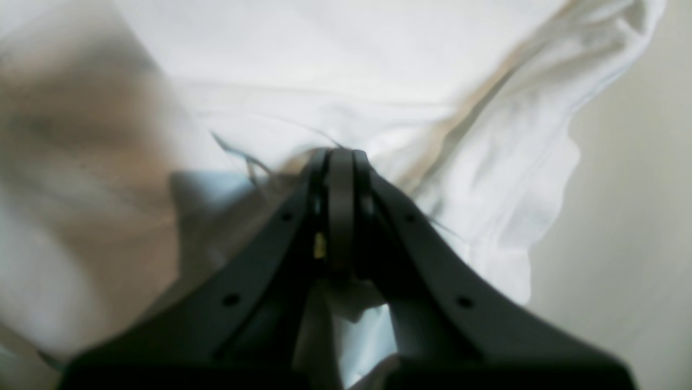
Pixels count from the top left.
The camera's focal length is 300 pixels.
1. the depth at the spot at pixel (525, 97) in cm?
Roughly 13.2 cm.
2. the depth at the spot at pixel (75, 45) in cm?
Roughly 9.7 cm.
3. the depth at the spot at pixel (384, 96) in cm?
Roughly 12.9 cm.
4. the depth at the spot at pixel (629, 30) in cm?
Roughly 14.5 cm.
